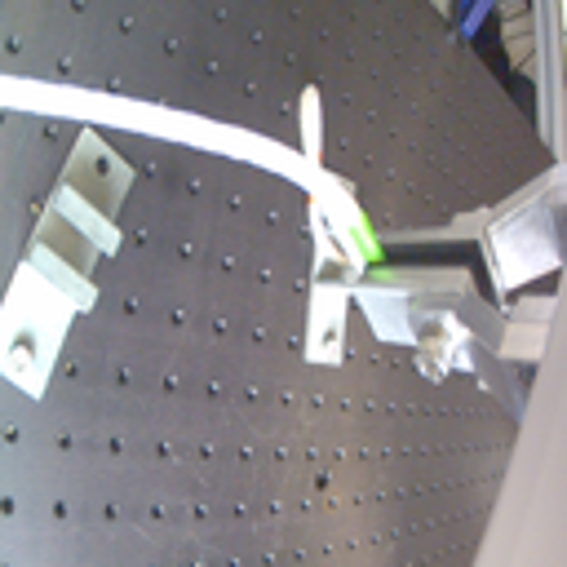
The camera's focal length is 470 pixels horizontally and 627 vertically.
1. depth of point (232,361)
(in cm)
about 24.5 cm
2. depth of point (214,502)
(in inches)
about 9.4 in
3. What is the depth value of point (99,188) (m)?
about 0.197 m
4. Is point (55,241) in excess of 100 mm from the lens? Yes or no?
yes
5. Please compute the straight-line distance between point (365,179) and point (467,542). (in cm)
about 29.0 cm
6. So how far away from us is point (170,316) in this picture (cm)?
about 22.4 cm
